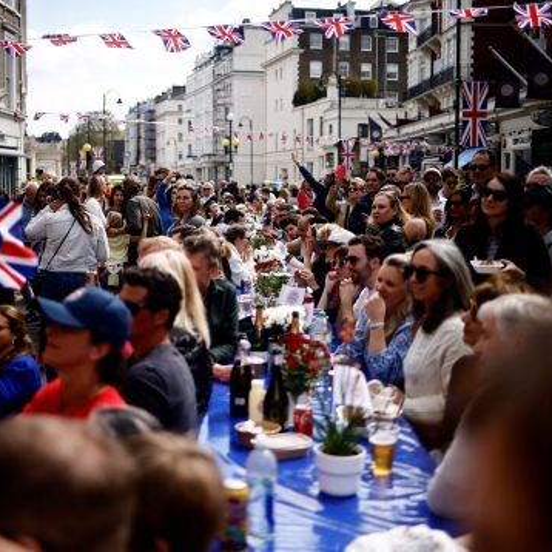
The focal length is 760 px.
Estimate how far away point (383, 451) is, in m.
3.46
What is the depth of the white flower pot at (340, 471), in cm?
323.6
